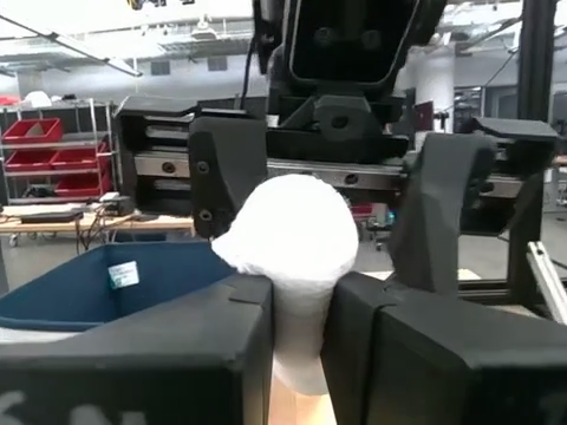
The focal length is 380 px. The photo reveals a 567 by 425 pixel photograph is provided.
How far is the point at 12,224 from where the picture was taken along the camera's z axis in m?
1.804

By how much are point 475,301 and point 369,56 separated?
598mm

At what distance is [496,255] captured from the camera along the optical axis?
143.45 inches

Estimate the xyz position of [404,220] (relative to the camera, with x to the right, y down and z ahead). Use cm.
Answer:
(4.6, 0.3, 14.8)

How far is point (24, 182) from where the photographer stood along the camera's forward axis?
157.18 inches

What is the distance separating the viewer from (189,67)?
15.160ft

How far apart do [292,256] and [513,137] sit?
12.6cm

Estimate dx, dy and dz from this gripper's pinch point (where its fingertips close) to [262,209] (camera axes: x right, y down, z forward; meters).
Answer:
(-0.008, -0.021, -0.018)

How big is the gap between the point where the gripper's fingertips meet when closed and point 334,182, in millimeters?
73

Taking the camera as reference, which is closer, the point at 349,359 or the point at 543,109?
the point at 349,359

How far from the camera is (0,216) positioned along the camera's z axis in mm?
2014

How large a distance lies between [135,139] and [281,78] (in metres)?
0.069

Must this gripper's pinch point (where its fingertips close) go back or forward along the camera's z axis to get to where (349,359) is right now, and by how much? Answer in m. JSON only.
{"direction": "back", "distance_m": 0.047}

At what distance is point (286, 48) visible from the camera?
158 mm

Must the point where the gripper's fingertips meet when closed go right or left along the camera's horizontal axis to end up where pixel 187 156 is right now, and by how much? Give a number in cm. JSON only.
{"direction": "left", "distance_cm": 4.3}

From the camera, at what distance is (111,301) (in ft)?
1.938

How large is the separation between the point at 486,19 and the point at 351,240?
18.031 ft

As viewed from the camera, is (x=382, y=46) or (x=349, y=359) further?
(x=382, y=46)

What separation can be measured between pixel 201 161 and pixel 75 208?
2245 mm

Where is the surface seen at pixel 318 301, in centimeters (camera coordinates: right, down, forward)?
(0.8, 2.0, 8.6)

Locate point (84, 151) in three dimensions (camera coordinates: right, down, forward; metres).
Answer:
(-2.116, -0.647, 3.924)

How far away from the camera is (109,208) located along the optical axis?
79.10 inches

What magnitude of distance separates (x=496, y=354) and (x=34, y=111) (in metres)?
5.039

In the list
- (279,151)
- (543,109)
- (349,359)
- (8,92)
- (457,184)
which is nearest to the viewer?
(349,359)

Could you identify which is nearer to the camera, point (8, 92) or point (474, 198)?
point (474, 198)

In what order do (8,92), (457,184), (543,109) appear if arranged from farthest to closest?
1. (8,92)
2. (543,109)
3. (457,184)

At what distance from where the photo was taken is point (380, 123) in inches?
6.82
